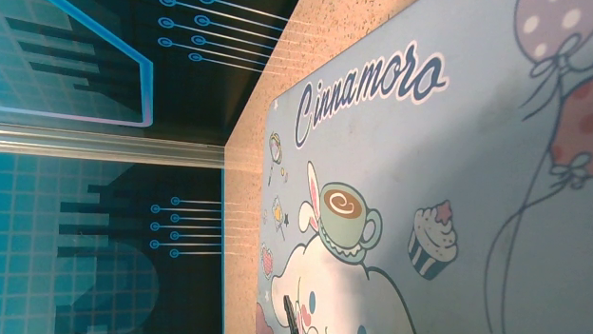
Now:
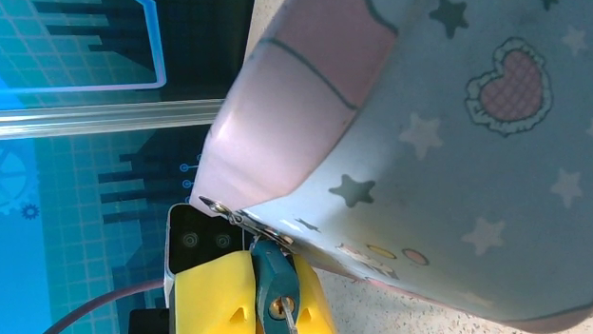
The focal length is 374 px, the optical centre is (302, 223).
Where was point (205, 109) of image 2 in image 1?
[190, 153]
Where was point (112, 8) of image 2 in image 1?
[105, 60]
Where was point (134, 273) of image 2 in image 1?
[80, 315]
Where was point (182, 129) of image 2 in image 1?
[161, 168]
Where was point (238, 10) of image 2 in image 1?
[238, 83]
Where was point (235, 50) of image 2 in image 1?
[229, 111]
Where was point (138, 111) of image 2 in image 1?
[117, 144]
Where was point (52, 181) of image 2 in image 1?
[9, 202]
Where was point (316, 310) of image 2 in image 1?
out of view
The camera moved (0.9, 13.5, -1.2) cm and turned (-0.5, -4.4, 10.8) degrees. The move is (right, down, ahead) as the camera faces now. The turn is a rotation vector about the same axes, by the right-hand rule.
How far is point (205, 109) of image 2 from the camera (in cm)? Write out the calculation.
Same point in image 1: (190, 153)
Lens distortion: small
With the camera's turn undone = (190, 153) rotated by (0.5, 4.4, -10.8) degrees = (209, 170)
Parallax in y = 170 − 109 = 61 px
Pixels from centre = 170 − 223 = -53 px
Depth = (focal length × move down − pixels from centre × move ahead) ÷ parallax = (374 × 13.5 − (-53) × (-1.2)) ÷ 61 = (5049 − 63.6) ÷ 61 = 4985.4 ÷ 61 = 81.7 cm
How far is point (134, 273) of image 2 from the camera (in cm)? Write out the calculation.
Same point in image 1: (80, 315)
Lens distortion: small
With the camera's turn undone = (80, 315) rotated by (0.5, 4.4, -10.8) degrees = (137, 344)
Parallax in y = 344 − 273 = 71 px
Pixels from centre = 344 − 223 = 121 px
Depth = (focal length × move down − pixels from centre × move ahead) ÷ parallax = (374 × 13.5 − 121 × (-1.2)) ÷ 71 = (5049 − (-145.2)) ÷ 71 = 5194.2 ÷ 71 = 73.2 cm
